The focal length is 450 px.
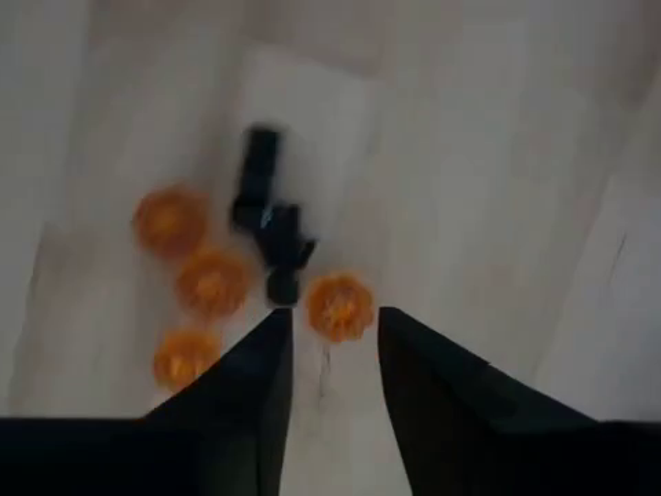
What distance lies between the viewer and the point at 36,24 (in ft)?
0.423

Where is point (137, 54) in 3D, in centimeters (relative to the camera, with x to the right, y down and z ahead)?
(-6.0, -6.0, 13.5)

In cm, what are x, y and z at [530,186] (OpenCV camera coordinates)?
(6.8, -2.1, 16.1)

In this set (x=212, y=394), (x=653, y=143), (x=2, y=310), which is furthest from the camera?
(x=653, y=143)

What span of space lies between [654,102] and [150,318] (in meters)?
0.187

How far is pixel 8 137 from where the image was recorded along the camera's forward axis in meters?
0.132

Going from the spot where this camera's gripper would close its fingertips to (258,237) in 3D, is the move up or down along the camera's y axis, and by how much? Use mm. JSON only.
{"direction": "up", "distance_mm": 22}

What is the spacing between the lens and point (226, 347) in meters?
0.152

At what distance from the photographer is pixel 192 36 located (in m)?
0.136

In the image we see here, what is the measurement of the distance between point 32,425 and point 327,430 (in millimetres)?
141

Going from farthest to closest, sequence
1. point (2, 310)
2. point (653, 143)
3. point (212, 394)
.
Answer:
1. point (653, 143)
2. point (2, 310)
3. point (212, 394)

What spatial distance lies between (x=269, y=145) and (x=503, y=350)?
0.365 ft

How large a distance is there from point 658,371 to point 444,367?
149 mm

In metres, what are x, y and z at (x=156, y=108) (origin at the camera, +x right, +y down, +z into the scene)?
(-0.055, -0.044, 0.138)

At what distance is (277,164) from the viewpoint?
0.469 feet

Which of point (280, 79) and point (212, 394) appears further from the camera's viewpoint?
point (280, 79)

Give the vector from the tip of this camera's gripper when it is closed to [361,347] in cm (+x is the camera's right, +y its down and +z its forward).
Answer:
(1.0, 1.6, 5.1)

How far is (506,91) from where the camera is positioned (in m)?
0.154

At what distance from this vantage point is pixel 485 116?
15.4 cm

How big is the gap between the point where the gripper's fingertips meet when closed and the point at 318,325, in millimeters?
41

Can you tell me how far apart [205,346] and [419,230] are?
3.26 inches

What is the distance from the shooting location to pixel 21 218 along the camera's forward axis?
0.136 m

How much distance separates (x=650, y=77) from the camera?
0.161 meters

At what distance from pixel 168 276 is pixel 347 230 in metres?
0.062

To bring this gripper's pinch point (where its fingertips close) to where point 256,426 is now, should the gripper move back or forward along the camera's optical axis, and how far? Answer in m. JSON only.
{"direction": "back", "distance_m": 0.049}

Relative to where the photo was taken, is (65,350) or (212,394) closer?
(212,394)

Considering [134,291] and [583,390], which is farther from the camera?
[583,390]
